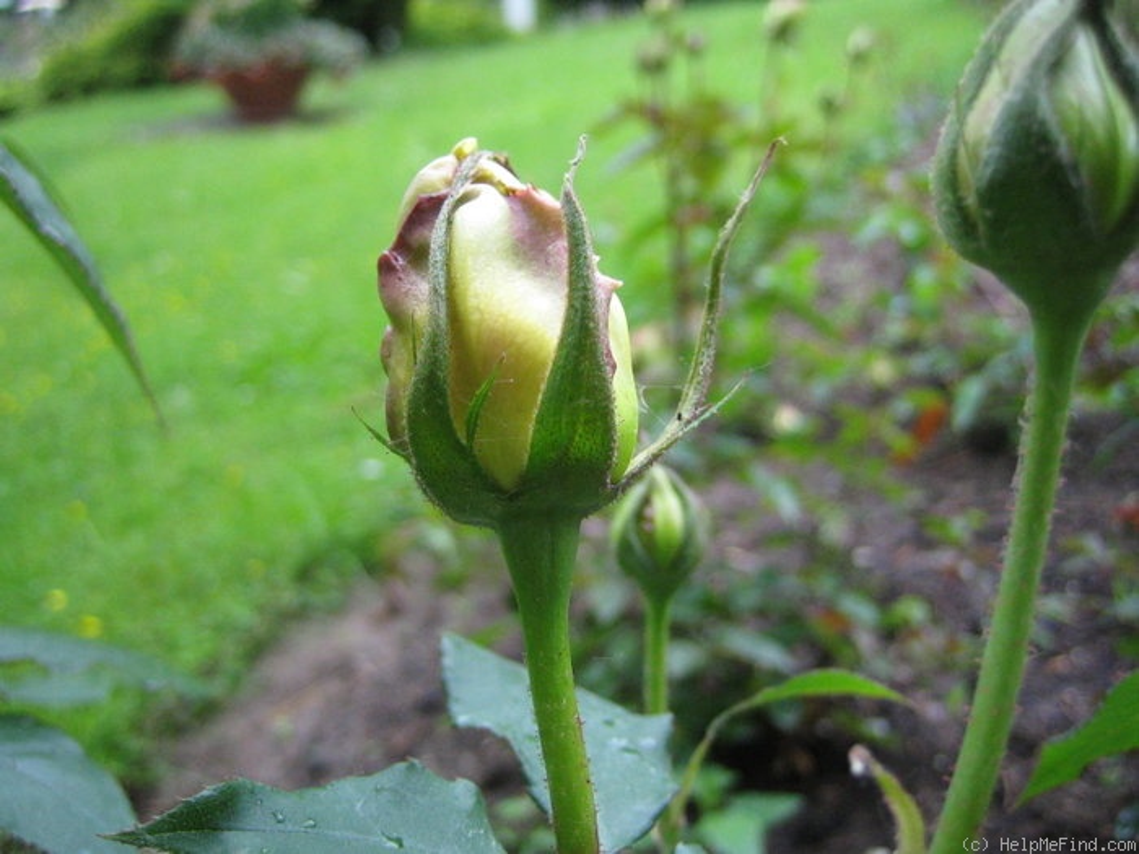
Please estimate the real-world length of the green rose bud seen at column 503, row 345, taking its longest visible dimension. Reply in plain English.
I'd put the green rose bud seen at column 503, row 345 at 1.6 inches.
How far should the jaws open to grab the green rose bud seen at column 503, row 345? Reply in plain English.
It's about 1.1 inches across.
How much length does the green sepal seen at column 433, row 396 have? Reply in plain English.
It's about 1.5 inches long.
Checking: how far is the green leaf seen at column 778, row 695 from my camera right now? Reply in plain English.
9.2 inches, roughly.
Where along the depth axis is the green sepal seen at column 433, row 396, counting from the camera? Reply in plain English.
Looks like 7.0 inches.
